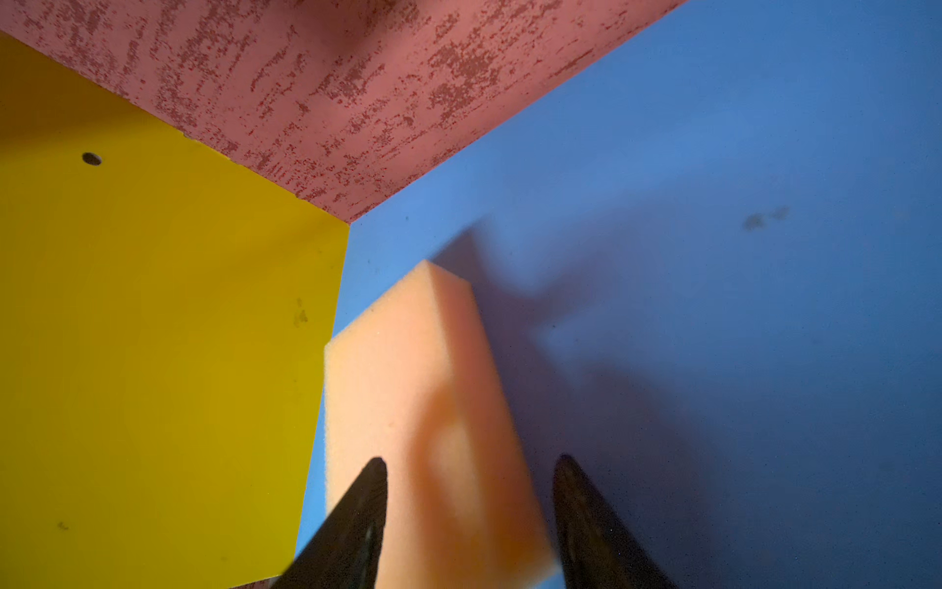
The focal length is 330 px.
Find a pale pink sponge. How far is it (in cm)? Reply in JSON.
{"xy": [417, 406], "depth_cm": 11.1}
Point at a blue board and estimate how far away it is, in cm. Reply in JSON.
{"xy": [688, 227], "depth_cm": 10.1}
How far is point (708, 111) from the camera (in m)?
0.109
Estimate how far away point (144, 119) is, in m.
0.167
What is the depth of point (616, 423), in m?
0.097
